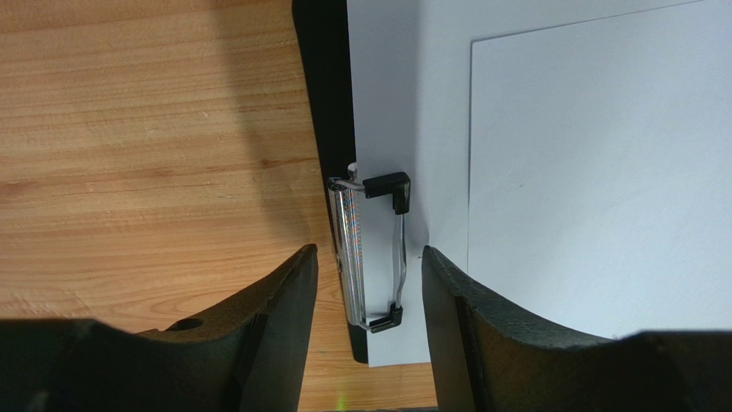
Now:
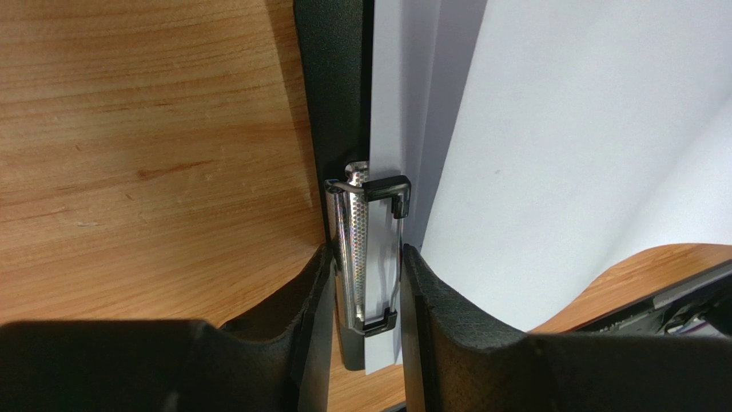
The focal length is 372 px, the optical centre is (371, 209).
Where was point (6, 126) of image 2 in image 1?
[177, 119]
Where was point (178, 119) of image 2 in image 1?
[295, 121]
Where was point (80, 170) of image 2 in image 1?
[221, 155]
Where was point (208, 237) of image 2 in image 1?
[314, 220]
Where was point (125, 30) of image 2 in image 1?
[258, 46]
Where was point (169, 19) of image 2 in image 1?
[292, 37]
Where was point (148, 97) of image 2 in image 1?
[273, 101]
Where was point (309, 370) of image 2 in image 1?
on the gripper
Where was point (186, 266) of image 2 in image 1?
[295, 240]
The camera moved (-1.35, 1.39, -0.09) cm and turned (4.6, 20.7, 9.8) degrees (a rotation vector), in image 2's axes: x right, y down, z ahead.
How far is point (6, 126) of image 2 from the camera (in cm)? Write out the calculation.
Match in image 1: (177, 119)
Lens distortion: small
Without the rotation = (177, 119) rotated by (-4.6, -20.7, -9.8) degrees = (-56, 185)
Parallax in x = -56 - 6 = -62 px
Pixels from centre = -56 - 371 = -427 px
Depth = (focal length * move right - pixels from centre * move ahead) / parallax = (372 * (-1.35) - (-427) * (-0.09)) / (-62) = (-502.2 - 38.43) / (-62) = -540.63 / (-62) = 8.7 cm
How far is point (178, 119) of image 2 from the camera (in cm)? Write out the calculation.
Match in image 1: (295, 121)
Lens distortion: small
Without the rotation = (295, 121) rotated by (-4.6, -20.7, -9.8) degrees = (125, 169)
Parallax in x = 125 - 178 = -53 px
Pixels from centre = 125 - 371 = -246 px
Depth = (focal length * move right - pixels from centre * move ahead) / parallax = (372 * (-1.35) - (-246) * (-0.09)) / (-53) = (-502.2 - 22.14) / (-53) = -524.34 / (-53) = 9.9 cm
